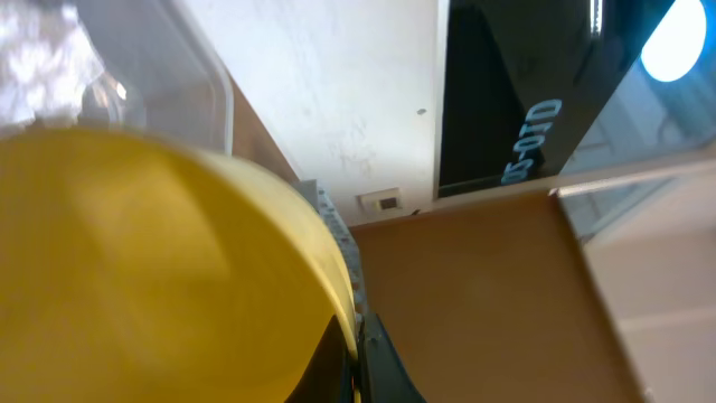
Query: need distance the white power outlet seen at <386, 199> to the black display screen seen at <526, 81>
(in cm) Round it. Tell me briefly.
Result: I'd say 54 cm.
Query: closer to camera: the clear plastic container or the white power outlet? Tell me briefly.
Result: That would be the clear plastic container.
